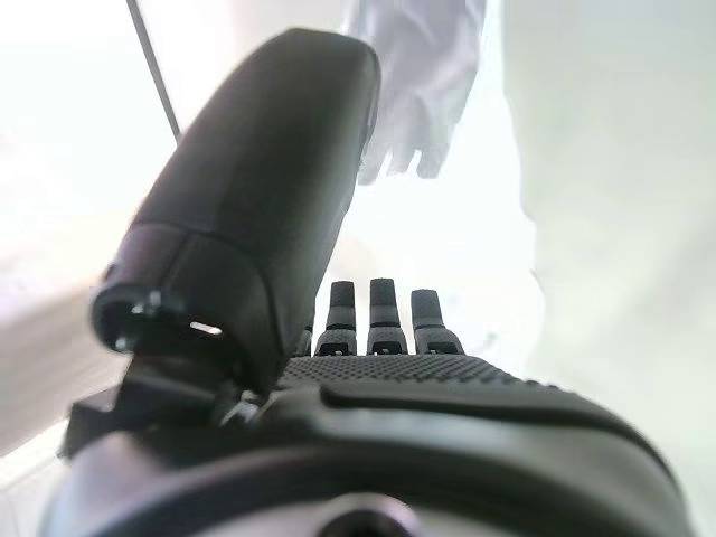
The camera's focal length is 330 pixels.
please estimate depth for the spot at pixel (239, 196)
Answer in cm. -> around 5.5 centimeters
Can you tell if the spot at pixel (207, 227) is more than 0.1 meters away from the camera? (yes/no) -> no
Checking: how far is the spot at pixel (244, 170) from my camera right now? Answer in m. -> around 0.057 meters
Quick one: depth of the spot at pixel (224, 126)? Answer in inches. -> around 2.4 inches
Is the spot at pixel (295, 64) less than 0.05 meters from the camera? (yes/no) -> no
